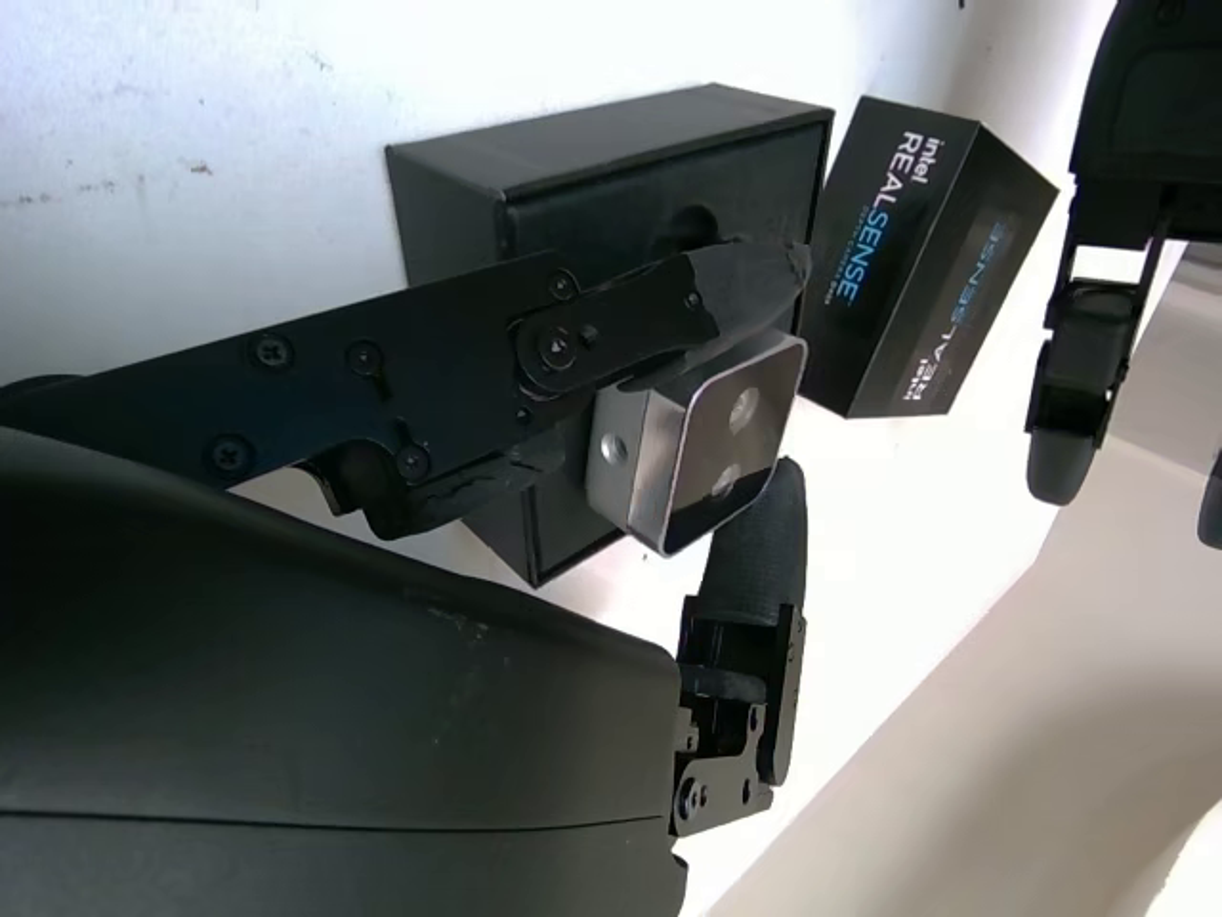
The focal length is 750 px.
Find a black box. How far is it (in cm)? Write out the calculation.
Position in the image: (930, 209)
Edges: (829, 408), (972, 121)
Apparent size = √((972 − 829)² + (408 − 121)²) = 321 px
True size ≈ 9.0 cm
Depth = focal length × true size ÷ apparent size = 750 × 9.0 ÷ 321 = 21.0 cm
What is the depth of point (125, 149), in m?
0.11
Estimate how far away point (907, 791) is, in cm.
74.6
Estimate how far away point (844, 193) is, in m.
0.23
